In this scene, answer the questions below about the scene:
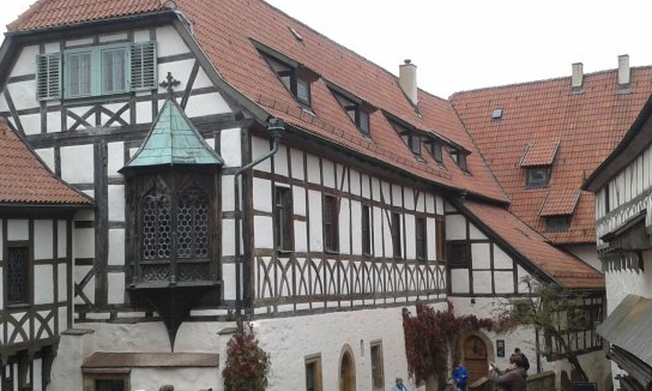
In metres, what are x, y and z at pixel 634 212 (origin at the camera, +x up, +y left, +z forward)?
(-0.39, -6.85, 20.37)

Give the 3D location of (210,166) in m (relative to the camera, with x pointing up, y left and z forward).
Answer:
(0.54, 2.14, 17.06)

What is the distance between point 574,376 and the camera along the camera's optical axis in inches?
1092

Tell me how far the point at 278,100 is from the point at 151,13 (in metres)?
3.28

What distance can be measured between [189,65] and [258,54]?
3201 millimetres

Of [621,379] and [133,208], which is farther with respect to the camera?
[621,379]

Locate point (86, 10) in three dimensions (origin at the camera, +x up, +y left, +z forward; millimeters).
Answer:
(3693, 4768, 18459)

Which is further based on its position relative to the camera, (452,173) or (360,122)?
(452,173)

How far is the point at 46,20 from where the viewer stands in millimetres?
18626

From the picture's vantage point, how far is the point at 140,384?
17.1 meters

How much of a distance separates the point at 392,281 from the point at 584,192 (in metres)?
11.8

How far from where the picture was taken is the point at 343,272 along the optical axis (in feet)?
69.6

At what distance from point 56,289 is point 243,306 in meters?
3.75

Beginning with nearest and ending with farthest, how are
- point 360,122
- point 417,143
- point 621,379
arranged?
point 621,379 → point 360,122 → point 417,143

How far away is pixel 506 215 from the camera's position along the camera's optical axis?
33042 mm

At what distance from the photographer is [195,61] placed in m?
17.5

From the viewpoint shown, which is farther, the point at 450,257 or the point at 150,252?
the point at 450,257

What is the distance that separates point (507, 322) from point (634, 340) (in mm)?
11238

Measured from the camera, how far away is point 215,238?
16949mm

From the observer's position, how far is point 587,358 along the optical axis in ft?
96.4

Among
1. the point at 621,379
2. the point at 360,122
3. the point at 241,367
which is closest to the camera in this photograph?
the point at 241,367

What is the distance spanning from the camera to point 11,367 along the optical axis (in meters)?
16.7

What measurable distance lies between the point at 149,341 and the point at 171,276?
144 centimetres
